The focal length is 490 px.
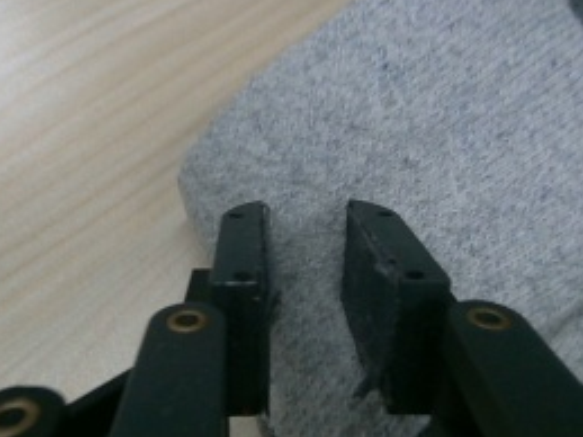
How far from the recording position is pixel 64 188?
0.157 m

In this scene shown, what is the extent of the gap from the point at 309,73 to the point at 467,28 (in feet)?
0.191

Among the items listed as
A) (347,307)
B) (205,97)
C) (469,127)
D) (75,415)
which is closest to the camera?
(75,415)

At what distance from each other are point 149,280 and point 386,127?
0.284 feet

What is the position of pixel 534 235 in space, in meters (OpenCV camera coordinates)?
(0.072, 0.005, 0.149)

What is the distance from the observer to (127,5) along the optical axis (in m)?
0.192

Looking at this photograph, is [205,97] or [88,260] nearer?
[88,260]

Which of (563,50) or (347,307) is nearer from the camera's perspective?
(347,307)

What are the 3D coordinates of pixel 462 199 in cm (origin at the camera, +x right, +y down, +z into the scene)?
(4.8, -0.5, 13.9)

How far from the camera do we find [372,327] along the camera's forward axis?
8.7 cm

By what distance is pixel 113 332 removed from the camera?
14.0cm

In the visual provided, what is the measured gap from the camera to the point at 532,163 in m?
0.152

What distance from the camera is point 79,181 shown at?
15.9 cm

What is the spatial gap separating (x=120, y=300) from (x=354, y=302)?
0.261 ft

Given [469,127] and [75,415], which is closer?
[75,415]

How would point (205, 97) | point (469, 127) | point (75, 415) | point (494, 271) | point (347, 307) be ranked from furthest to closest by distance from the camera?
point (205, 97) → point (469, 127) → point (494, 271) → point (347, 307) → point (75, 415)

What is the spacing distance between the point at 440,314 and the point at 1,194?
143mm

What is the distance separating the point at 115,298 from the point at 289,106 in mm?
79

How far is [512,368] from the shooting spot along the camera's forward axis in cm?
6.0

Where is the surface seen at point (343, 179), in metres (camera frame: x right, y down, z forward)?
(0.014, -0.011, 0.139)

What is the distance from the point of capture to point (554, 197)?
0.155 meters

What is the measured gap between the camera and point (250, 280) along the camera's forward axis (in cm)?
7.6

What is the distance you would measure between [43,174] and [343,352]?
0.119m
